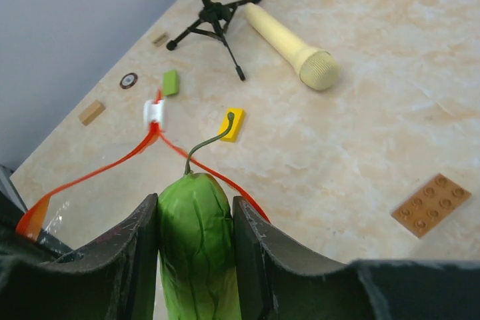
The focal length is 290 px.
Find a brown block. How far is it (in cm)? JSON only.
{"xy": [433, 203], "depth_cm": 28.0}
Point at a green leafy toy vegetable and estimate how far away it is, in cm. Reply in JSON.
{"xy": [197, 266], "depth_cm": 12.0}
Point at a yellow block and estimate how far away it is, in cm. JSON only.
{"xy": [231, 137], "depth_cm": 40.5}
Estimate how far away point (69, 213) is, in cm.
46.7
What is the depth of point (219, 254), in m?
0.122
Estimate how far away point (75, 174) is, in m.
0.505
